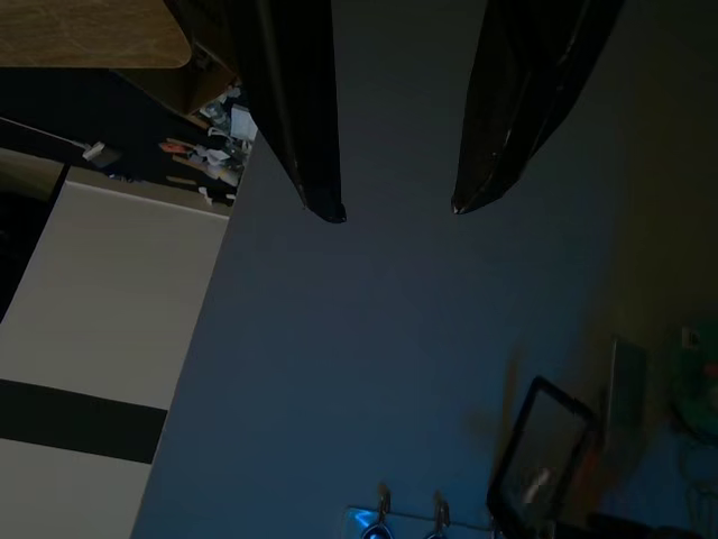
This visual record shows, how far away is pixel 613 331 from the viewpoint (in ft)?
1.421

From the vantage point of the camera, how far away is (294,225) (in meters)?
0.397

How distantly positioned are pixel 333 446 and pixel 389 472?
5.1 centimetres

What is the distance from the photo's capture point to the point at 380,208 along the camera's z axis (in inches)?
16.32

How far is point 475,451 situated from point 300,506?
15.1 cm

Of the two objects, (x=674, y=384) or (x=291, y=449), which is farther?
(x=674, y=384)

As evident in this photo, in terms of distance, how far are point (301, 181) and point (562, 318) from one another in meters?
0.397

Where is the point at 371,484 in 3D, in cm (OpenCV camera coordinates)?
(0.9, 16.8, 35.9)

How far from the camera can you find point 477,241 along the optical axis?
0.427 m

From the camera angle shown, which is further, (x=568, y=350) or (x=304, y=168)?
(x=568, y=350)

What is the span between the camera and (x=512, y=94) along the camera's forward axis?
7.4cm

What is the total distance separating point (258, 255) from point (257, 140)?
111mm

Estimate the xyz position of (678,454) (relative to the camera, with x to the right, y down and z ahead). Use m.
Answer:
(0.298, 0.167, 0.419)

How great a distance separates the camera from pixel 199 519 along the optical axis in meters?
0.330

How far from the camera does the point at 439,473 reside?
37.1 centimetres

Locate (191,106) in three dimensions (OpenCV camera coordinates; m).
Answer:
(-0.485, -0.487, 1.283)

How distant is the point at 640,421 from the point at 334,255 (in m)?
0.324

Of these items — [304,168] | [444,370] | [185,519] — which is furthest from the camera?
[444,370]

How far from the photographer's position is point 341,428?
365mm

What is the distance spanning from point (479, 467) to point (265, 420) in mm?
184

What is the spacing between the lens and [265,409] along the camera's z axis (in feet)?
1.173

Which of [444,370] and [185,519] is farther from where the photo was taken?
[444,370]

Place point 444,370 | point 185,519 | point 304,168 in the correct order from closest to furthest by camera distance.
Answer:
point 304,168
point 185,519
point 444,370
